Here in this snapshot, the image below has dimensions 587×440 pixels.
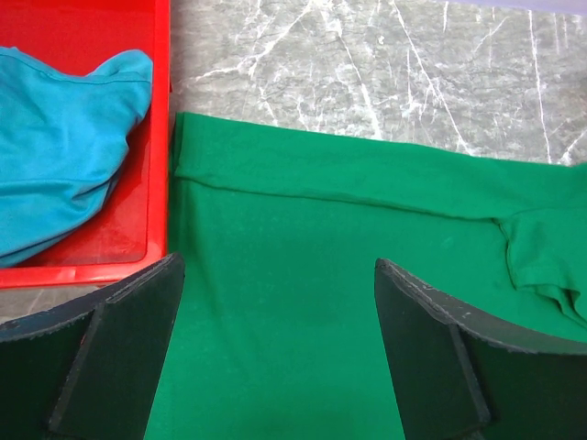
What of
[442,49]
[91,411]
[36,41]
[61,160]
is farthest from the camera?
[442,49]

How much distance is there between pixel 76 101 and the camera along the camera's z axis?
1.150 ft

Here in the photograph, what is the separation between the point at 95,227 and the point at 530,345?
1.149 feet

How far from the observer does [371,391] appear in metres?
0.33

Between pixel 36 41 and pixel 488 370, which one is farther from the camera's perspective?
pixel 36 41

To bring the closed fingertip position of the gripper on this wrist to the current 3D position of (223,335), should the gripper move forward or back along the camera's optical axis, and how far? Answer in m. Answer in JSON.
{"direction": "forward", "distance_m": 0.169}

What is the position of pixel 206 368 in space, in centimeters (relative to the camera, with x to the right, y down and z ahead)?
(-7.4, 12.7, 30.8)

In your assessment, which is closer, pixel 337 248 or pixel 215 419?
pixel 215 419

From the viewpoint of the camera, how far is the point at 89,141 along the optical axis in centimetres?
32.4

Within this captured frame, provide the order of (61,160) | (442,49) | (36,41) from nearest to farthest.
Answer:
(61,160), (36,41), (442,49)

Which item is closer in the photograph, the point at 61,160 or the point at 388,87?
the point at 61,160

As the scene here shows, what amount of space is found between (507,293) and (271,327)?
260mm

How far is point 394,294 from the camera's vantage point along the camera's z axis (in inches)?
4.74

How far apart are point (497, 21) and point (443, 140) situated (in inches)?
10.35

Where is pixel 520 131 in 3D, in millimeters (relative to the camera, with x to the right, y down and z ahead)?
(305, -121, 474)

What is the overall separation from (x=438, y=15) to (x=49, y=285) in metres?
0.59

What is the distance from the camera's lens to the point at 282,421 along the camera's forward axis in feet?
1.00

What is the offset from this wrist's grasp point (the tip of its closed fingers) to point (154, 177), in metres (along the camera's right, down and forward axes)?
(-0.105, -0.054, 0.138)

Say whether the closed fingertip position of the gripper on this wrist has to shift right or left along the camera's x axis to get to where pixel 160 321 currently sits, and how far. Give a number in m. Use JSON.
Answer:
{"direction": "left", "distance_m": 0.040}

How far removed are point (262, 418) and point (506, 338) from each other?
0.28m

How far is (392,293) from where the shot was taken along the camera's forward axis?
0.12 meters

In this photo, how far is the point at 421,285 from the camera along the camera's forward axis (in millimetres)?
111

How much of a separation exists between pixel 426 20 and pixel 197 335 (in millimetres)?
523

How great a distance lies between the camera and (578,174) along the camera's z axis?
1.476 ft

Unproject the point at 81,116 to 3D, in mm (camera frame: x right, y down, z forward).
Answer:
(-200, -100, 337)

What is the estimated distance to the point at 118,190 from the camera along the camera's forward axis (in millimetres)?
346

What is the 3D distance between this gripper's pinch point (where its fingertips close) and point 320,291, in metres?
0.21
